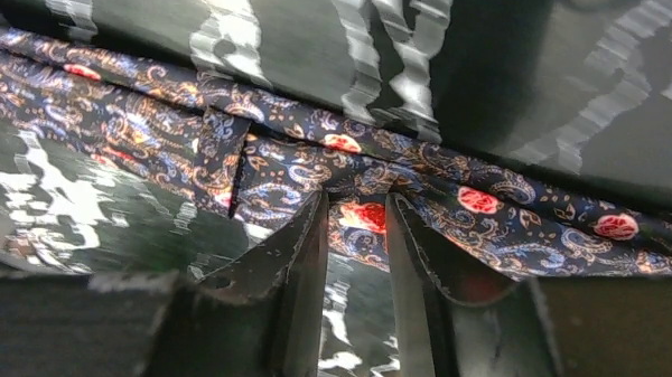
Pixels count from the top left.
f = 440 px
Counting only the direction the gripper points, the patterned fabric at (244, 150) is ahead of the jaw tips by 0.8 cm.
